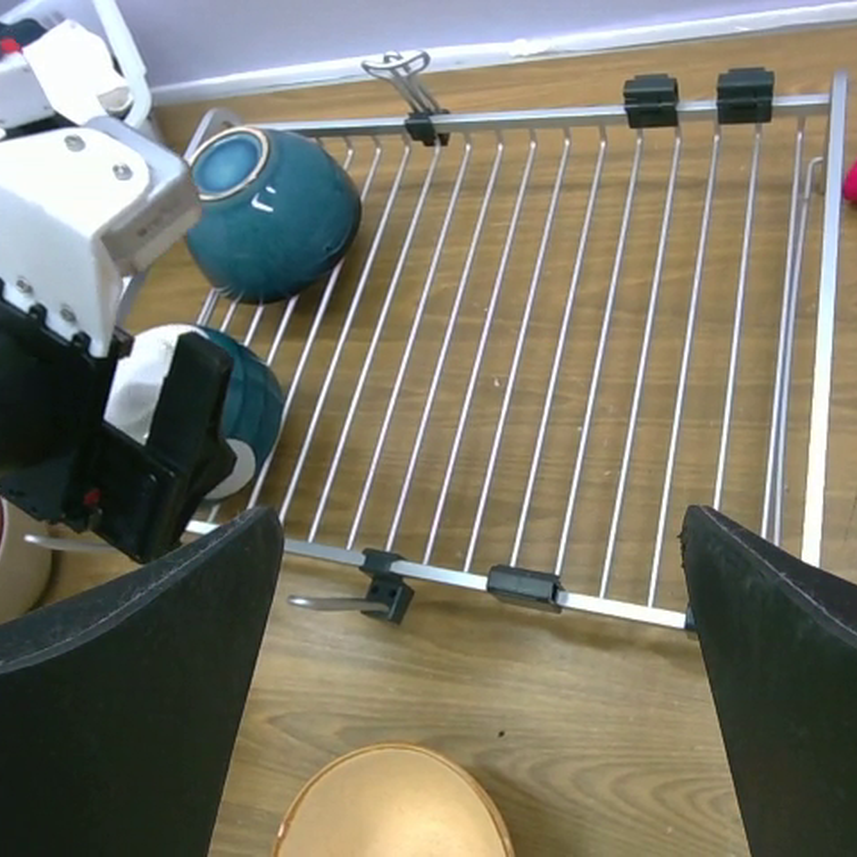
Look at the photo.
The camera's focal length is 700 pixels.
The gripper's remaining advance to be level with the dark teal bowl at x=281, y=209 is 0.302 m.
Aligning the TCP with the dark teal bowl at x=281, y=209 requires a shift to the left.
